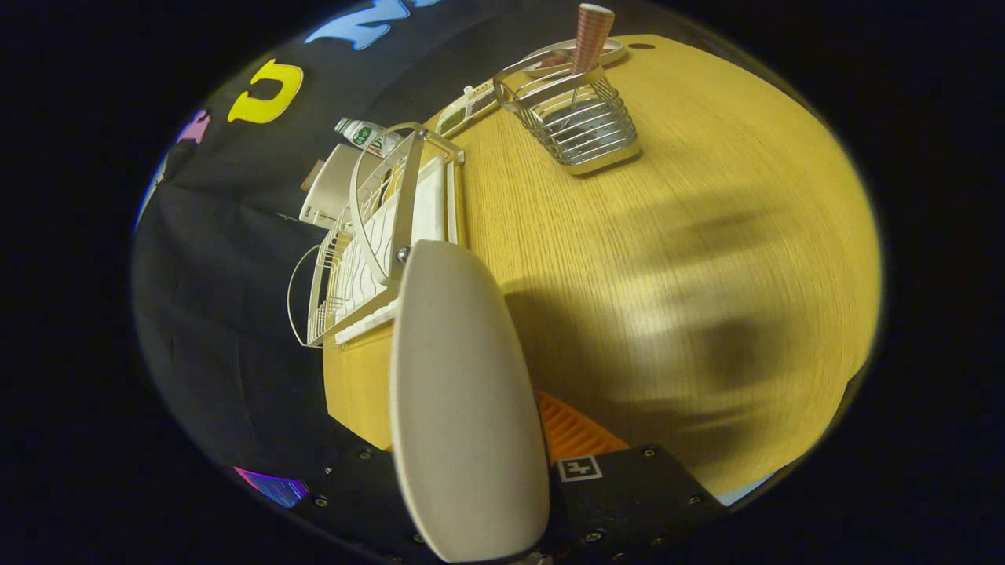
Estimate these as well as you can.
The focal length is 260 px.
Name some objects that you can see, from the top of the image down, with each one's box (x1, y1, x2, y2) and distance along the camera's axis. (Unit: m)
1. white bottle: [335, 118, 403, 158], 0.308 m
2. white dish rack: [287, 122, 464, 348], 0.196 m

